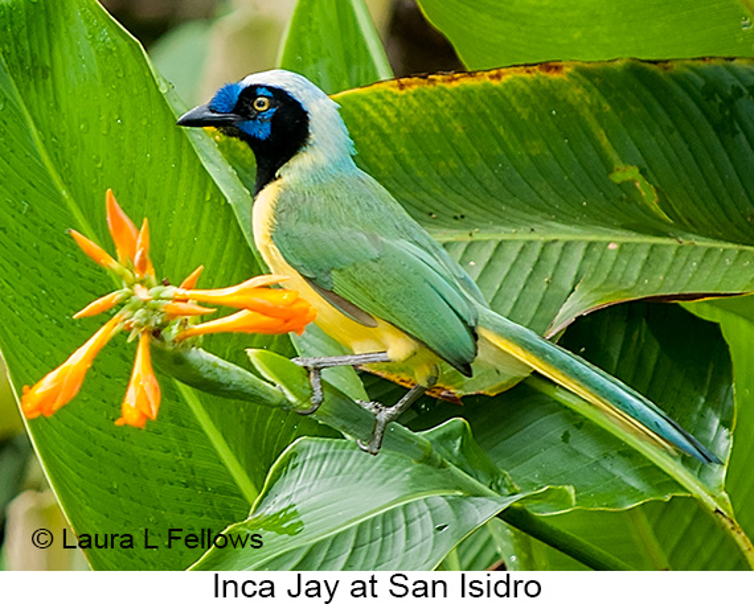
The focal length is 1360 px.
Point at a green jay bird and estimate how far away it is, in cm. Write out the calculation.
Position in the image: (385, 264)
Edges: (203, 106), (714, 459)
Size in the image = √((714 - 203)² + (459 - 106)²) = 621 px
Physical size ≈ 29.5 cm
Distance = focal length · physical size / size in the image = 1360 · 29.5 / 621 = 64.6 cm
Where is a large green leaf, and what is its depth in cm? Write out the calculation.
Position in the image: (372, 513)
Edges: (200, 561), (554, 494)
Size in the image = √((554 - 200)² + (561 - 494)²) = 360 px
Physical size ≈ 16.2 cm
Distance = focal length · physical size / size in the image = 1360 · 16.2 / 360 = 61.2 cm
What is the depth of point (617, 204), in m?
0.70
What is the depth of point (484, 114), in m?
0.69
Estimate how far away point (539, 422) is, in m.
0.71
